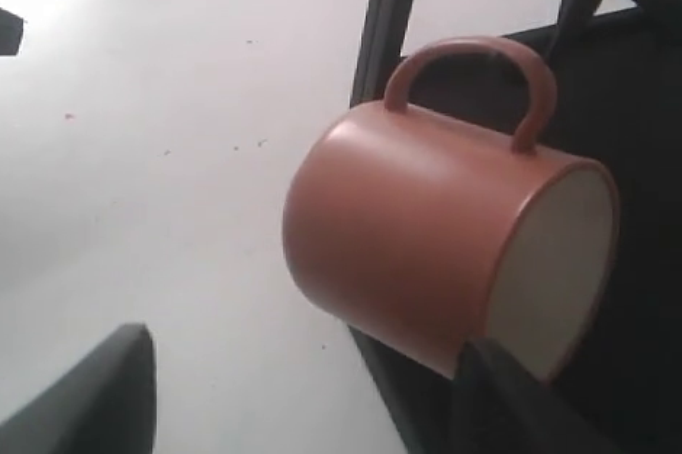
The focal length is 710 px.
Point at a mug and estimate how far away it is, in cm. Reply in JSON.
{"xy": [427, 241], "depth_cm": 21.8}
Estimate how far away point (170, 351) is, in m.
0.45
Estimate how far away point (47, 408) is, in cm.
8.8
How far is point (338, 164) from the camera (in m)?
0.24
